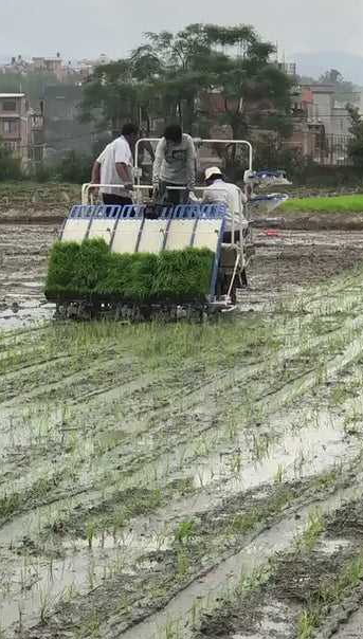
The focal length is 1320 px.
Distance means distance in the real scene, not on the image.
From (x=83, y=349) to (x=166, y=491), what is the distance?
4913 mm

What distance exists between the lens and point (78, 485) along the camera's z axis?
21.3ft

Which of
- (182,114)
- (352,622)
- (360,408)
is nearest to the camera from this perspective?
(352,622)

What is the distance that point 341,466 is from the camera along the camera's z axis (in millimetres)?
7022

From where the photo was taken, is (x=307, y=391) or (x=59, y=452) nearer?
(x=59, y=452)

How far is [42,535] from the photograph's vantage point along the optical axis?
5565 millimetres

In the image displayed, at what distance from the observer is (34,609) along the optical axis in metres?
4.65

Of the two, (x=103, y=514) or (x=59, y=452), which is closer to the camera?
(x=103, y=514)

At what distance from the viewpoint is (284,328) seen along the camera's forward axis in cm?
1278

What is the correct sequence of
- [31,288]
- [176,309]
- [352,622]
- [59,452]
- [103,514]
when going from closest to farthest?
1. [352,622]
2. [103,514]
3. [59,452]
4. [176,309]
5. [31,288]

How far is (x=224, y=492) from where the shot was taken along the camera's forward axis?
21.0ft

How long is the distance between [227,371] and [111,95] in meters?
52.0

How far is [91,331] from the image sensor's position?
1231 cm

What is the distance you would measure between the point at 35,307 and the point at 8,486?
28.5 feet

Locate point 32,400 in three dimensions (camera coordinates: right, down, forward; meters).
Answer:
(-1.00, 0.54, 8.86)

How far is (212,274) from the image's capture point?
42.5 ft

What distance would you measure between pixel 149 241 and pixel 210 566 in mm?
8385

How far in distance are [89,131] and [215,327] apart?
60003 millimetres

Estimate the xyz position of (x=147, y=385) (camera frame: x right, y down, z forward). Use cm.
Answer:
(-24, 47, 945)

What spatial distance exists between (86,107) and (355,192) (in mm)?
18037

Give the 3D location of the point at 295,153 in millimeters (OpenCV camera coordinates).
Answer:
(4968, -7198, 57498)

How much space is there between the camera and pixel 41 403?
28.6ft

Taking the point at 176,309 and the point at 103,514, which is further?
the point at 176,309
